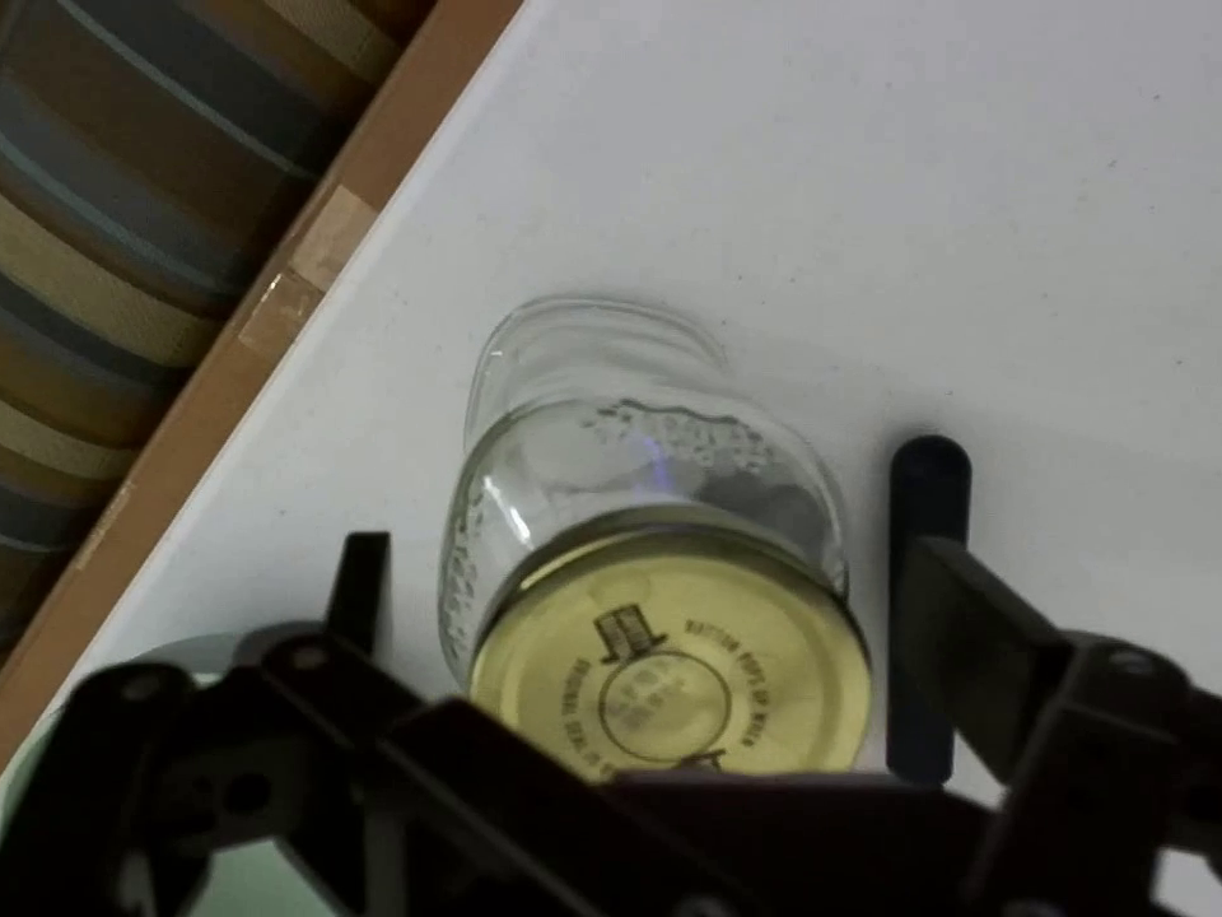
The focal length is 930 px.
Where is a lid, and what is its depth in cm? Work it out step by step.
Pixel: (672, 657)
Opposite edges: (478, 657), (862, 646)
Apparent size = sqrt((862 - 478)**2 + (657 - 646)**2) = 384 px
True size ~ 6.3 cm
Depth = focal length * true size / apparent size = 930 * 6.3 / 384 = 15.3 cm
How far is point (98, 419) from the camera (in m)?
0.39
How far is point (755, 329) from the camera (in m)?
0.31
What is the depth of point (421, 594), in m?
0.34
